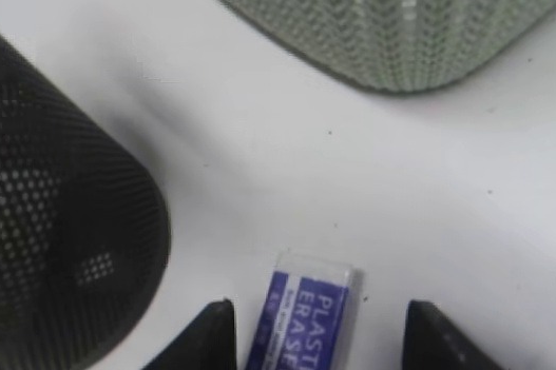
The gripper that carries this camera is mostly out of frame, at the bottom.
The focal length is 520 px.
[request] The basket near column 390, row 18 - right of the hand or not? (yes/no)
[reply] yes
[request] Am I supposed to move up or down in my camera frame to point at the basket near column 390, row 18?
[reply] up
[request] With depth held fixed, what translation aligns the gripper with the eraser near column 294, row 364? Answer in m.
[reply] left: 0.005 m; down: 0.001 m
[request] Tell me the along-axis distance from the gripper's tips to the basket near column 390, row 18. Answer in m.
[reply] 0.011 m
